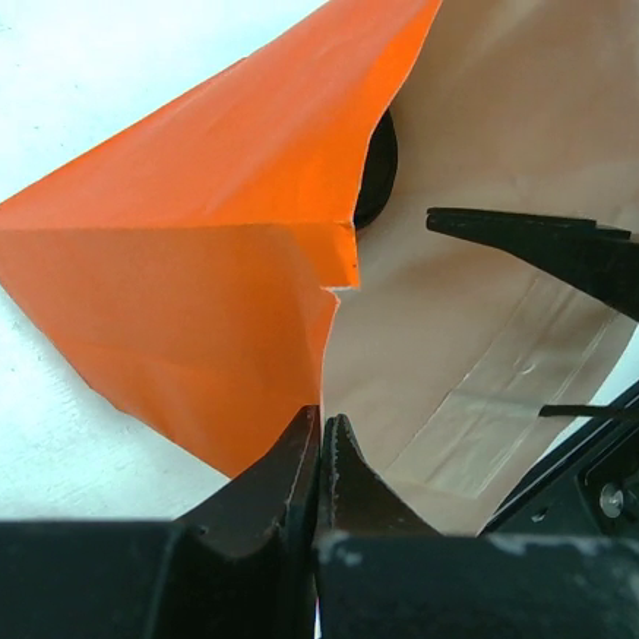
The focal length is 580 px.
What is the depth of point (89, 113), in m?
0.363
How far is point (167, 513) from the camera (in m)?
0.351
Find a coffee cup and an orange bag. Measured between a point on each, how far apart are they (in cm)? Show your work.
Coffee cup: at (380, 170), depth: about 31.4 cm
Orange bag: at (171, 249), depth: about 14.7 cm
Offset across the image: about 9.8 cm
Depth offset = 31.4 - 14.7 = 16.7 cm
Total distance = sqrt(offset across the image^2 + depth offset^2) = sqrt(9.8^2 + 16.7^2) = 19.4 cm
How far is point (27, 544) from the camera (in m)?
0.033
